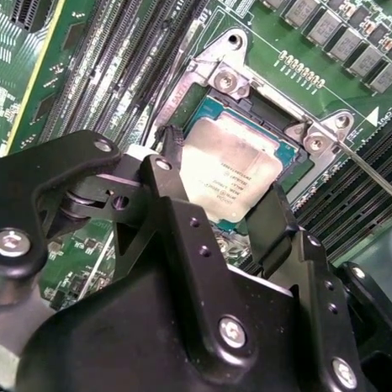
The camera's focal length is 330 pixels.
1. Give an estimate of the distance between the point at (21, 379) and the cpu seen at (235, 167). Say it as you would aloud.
One hundred eleven millimetres.
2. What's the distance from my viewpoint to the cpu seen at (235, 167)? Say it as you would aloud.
One hundred forty-six millimetres.
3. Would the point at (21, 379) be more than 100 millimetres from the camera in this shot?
No.
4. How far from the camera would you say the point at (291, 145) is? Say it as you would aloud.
One hundred forty-three millimetres.
